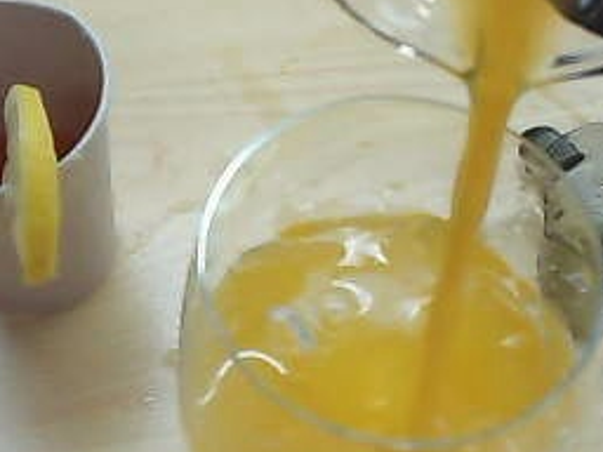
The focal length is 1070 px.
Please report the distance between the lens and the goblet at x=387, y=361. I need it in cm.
About 19.3 centimeters.
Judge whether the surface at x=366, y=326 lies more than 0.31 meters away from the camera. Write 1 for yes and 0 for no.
0
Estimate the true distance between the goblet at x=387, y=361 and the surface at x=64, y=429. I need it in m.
About 0.194 meters.
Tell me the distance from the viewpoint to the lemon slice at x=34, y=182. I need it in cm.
About 27.0 centimeters.
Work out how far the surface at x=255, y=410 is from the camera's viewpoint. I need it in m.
About 0.182 meters.
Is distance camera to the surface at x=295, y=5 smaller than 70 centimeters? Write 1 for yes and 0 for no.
1
